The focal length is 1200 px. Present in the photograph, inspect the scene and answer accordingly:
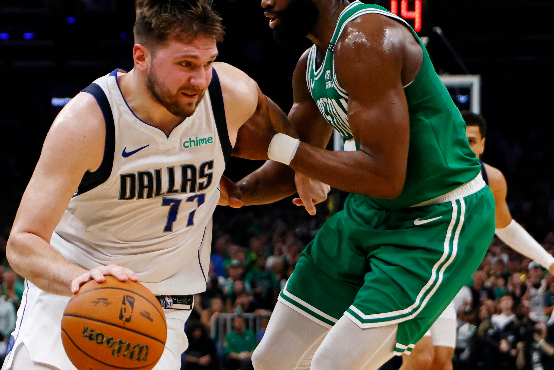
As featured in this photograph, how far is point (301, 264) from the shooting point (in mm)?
4125

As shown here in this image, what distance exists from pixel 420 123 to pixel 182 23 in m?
0.89

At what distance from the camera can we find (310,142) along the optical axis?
14.0ft

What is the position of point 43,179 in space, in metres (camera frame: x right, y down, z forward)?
(-0.66, -0.02, 3.36)

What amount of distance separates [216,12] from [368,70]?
1.64 ft

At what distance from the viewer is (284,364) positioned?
4.00m

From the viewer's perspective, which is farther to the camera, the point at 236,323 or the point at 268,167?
the point at 236,323

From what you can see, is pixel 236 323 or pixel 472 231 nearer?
pixel 472 231

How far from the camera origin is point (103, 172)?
356cm

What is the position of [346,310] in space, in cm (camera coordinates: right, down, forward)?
(23, 41, 390)

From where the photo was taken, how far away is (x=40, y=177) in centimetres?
337

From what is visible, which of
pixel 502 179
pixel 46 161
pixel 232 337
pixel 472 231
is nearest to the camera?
pixel 46 161

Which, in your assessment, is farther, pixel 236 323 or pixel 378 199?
pixel 236 323

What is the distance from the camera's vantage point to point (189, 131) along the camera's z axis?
3.71 m

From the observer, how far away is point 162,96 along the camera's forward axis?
11.8 feet

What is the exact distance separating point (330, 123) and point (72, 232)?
1.01 meters

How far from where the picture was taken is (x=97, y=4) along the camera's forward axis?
2861cm

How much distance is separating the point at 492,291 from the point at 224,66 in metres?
13.5

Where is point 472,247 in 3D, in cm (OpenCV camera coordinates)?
(64, 21, 400)

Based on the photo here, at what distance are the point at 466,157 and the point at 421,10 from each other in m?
11.4

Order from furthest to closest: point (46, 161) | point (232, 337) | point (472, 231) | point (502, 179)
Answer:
point (232, 337) > point (502, 179) > point (472, 231) > point (46, 161)

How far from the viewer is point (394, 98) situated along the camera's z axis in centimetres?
371

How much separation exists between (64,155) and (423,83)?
1.22 metres
